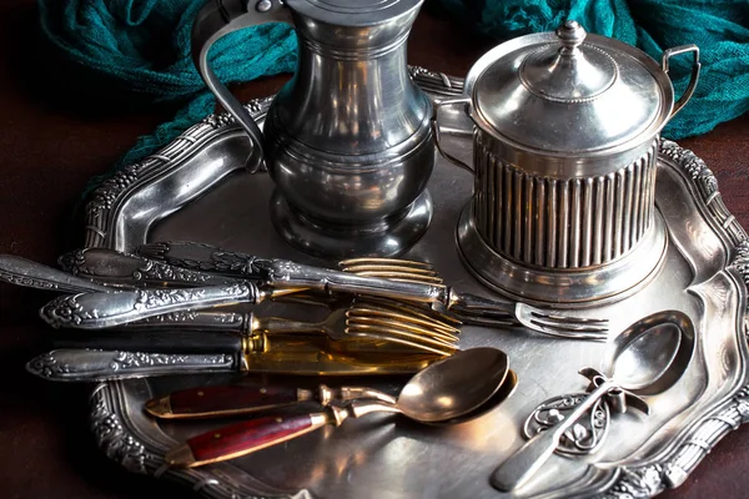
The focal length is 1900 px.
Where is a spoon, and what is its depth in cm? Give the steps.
Position in the image: (412, 401)
Opposite edges: (165, 458), (507, 371)
Size in the image = √((507 − 165)² + (458 − 371)²) = 353 px
Physical size ≈ 16.1 cm
Depth = focal length × physical size ÷ size in the image = 1900 × 16.1 ÷ 353 = 86.7 cm
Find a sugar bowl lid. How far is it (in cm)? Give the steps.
Position in the image: (568, 92)
Opposite edges: (466, 87), (670, 97)
Size in the image = √((670 − 466)² + (97 − 87)²) = 204 px
Physical size ≈ 9.5 cm
Depth = focal length × physical size ÷ size in the image = 1900 × 9.5 ÷ 204 = 88.5 cm
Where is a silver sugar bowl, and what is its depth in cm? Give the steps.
Position in the image: (567, 166)
Opposite edges: (552, 303), (579, 26)
Size in the image = √((579 − 552)² + (303 − 26)²) = 278 px
Physical size ≈ 13.1 cm
Depth = focal length × physical size ÷ size in the image = 1900 × 13.1 ÷ 278 = 89.5 cm
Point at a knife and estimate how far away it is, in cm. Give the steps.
Position in the image: (206, 364)
Opposite edges: (26, 364), (438, 357)
Size in the image = √((438 − 26)² + (364 − 357)²) = 412 px
Physical size ≈ 19.1 cm
Depth = focal length × physical size ÷ size in the image = 1900 × 19.1 ÷ 412 = 88.1 cm
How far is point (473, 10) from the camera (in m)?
1.098
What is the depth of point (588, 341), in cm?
90.0
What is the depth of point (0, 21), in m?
1.144
